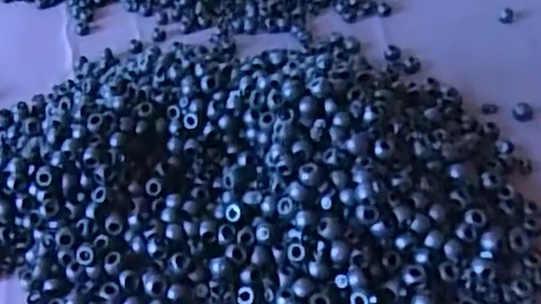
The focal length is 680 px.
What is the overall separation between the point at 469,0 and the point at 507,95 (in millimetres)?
167

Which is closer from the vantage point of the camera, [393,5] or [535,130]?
[535,130]

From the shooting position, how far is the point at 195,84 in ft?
1.770

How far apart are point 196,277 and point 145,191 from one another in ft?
0.254

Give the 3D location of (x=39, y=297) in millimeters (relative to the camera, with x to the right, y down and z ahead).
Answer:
(-159, 101, 459)

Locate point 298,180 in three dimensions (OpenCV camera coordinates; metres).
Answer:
(0.018, 0.019, 0.482)

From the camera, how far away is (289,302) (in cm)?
45.8

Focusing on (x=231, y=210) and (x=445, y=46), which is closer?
(x=231, y=210)

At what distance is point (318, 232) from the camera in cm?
47.3

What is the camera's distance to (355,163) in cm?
48.8

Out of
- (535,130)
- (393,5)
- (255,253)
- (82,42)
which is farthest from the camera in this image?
(393,5)

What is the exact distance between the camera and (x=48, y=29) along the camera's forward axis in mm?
707

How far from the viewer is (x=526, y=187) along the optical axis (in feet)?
1.849

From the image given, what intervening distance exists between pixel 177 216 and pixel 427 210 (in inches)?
6.79

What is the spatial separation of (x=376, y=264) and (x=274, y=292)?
0.071 metres

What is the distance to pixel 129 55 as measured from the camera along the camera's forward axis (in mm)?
668

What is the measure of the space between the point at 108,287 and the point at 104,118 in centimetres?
12.9

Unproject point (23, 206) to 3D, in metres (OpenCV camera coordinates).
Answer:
(-0.184, 0.041, 0.490)

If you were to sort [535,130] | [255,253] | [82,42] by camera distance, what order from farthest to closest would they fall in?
[82,42] → [535,130] → [255,253]

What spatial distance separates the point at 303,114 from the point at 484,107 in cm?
20.8

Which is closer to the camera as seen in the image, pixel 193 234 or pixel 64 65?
pixel 193 234

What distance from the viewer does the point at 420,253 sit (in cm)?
48.3

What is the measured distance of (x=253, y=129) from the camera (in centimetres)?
52.6
